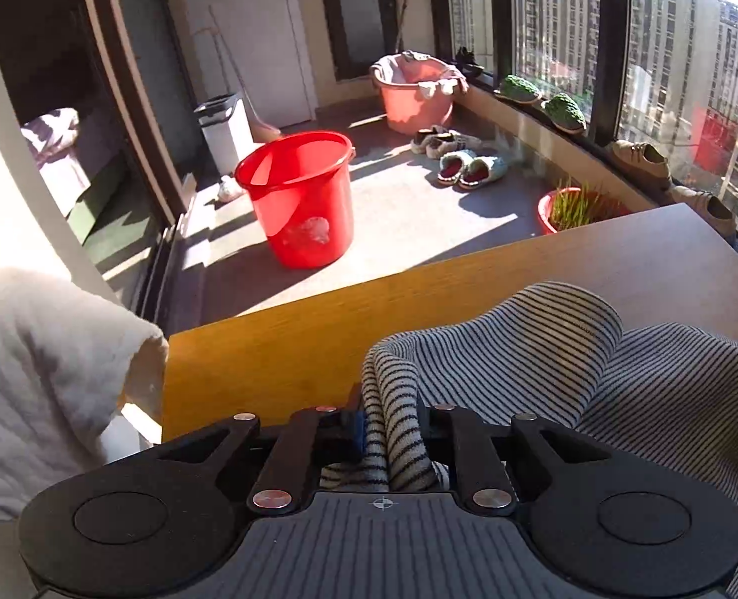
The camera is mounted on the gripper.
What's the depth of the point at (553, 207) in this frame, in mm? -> approx. 989 mm
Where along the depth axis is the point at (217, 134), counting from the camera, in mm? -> approx. 1467 mm
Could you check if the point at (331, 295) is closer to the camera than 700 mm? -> yes
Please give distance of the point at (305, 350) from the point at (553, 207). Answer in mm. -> approx. 982 mm
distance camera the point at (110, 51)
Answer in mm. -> approx. 821 mm
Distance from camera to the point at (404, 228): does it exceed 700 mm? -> yes
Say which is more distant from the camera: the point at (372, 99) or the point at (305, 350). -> the point at (372, 99)
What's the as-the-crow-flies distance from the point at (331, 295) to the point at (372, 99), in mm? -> approx. 2156 mm
